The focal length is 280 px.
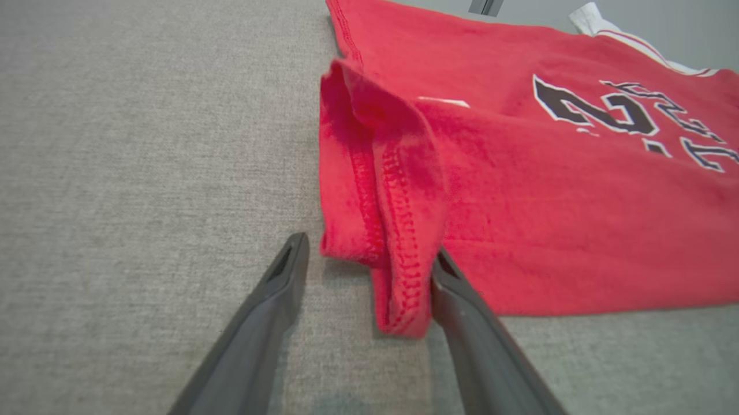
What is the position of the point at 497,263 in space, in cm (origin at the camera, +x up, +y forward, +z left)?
(-1.7, 10.3, -4.7)

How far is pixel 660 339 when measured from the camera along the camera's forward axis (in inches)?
4.03

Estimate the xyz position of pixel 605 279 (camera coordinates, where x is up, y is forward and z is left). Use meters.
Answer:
(-0.024, 0.107, -0.093)

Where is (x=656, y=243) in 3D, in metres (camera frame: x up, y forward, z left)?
(-0.011, 0.117, -0.125)

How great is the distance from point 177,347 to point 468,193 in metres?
0.11

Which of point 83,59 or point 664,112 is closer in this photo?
point 83,59

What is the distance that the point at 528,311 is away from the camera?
0.10 m

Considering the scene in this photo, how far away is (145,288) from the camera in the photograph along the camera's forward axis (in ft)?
0.28

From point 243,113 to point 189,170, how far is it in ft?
0.13

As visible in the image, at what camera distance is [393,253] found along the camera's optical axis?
0.282 ft

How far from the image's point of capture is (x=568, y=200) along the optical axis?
11.8 centimetres

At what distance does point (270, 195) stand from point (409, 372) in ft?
0.26

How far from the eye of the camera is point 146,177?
0.11 metres

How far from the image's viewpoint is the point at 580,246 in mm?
111

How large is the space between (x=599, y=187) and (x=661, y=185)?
0.137ft

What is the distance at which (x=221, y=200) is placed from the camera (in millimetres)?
105

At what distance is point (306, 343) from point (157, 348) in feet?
0.14

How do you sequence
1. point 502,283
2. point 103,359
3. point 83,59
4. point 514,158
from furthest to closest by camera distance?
point 83,59, point 514,158, point 502,283, point 103,359

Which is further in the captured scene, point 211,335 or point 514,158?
point 514,158

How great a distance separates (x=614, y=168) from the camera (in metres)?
0.13

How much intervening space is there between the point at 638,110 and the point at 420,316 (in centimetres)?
22.3

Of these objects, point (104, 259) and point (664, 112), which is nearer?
point (104, 259)

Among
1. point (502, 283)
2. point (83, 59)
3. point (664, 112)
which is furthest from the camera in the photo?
point (664, 112)
